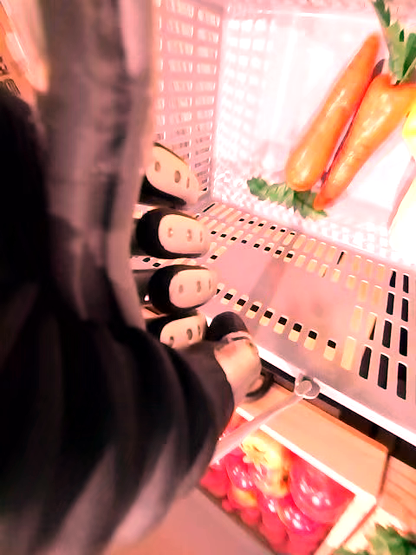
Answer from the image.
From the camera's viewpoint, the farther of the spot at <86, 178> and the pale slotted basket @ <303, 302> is the pale slotted basket @ <303, 302>.
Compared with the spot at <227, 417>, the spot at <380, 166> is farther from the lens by 17.6 cm.
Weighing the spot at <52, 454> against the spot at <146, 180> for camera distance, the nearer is the spot at <52, 454>.
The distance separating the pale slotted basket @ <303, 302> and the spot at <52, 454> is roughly 21.4 cm.
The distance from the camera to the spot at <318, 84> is 25.2 cm.
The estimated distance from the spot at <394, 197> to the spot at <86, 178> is 29.0 cm.
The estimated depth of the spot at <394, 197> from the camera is 25.7 cm.
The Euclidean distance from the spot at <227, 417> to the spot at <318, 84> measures 30.6 cm.
